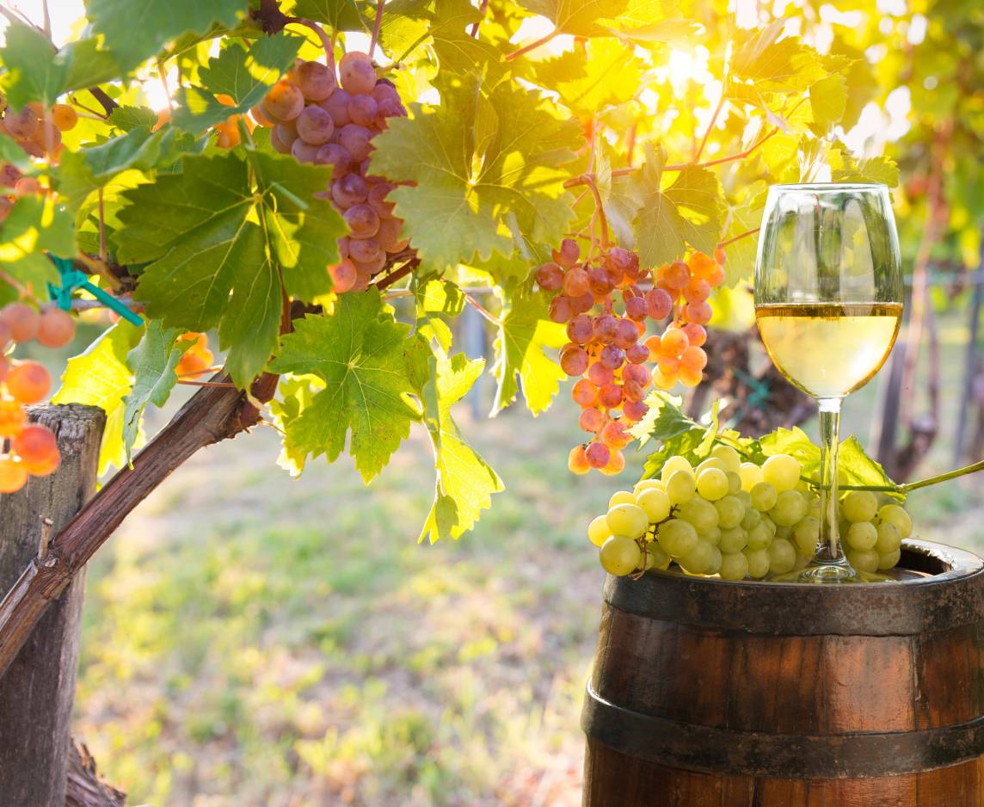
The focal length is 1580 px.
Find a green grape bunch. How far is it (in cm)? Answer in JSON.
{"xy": [738, 520], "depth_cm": 90.7}
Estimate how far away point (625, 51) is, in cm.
84.6
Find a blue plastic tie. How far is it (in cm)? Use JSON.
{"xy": [83, 282], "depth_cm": 75.0}
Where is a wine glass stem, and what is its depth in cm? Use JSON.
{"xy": [827, 480], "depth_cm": 92.1}
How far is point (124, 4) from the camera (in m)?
0.681
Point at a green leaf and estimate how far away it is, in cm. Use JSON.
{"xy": [230, 247], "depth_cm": 74.9}
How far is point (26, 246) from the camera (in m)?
0.663
